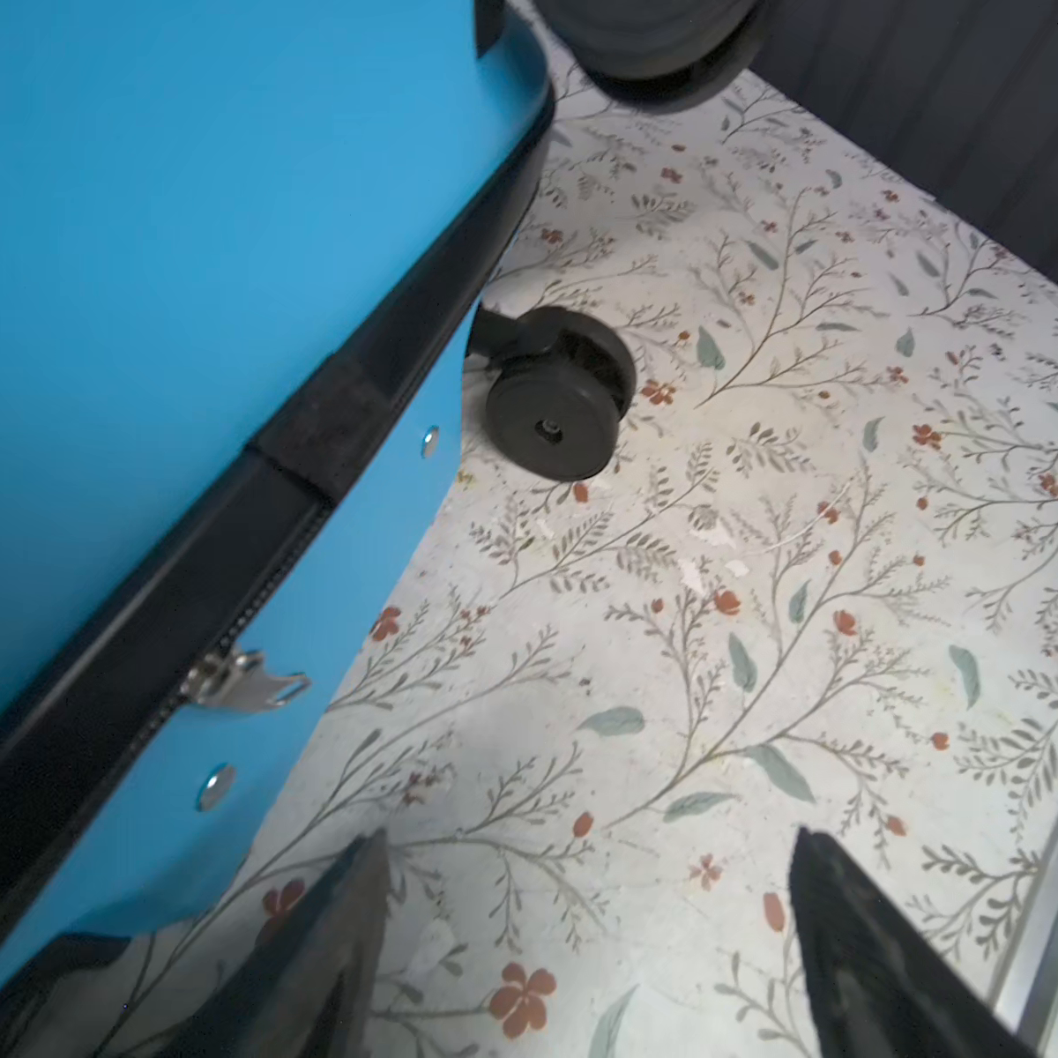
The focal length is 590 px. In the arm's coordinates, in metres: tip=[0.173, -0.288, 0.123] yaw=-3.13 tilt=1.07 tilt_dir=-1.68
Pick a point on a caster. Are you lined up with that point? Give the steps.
Caster: at (561, 398)
Spot straight below the gripper: (507, 917)
Gap right in the image ≈ 0.006 m
Gap up in the image ≈ 0.165 m
Image right, in the arm's axes = (cos(yaw), sin(yaw)) = (cos(-3.13), sin(-3.13)) = (-1.000, -0.012)
Image up, in the arm's axes = (-sin(yaw), cos(yaw)) = (0.012, -1.000)
Move = gap right * image right + gap up * image up = 0.006 * (-1.000, -0.012) + 0.165 * (0.012, -1.000) = (-0.004, -0.165) m
Goal = tip + move = (0.173, -0.288) + (-0.004, -0.165) = (0.169, -0.453) m
Distance to move = sqrt((-0.004)^2 + (-0.165)^2) = 0.165 m
Lined up (within 0.02 m)? 0.165 >= 0.02, so no
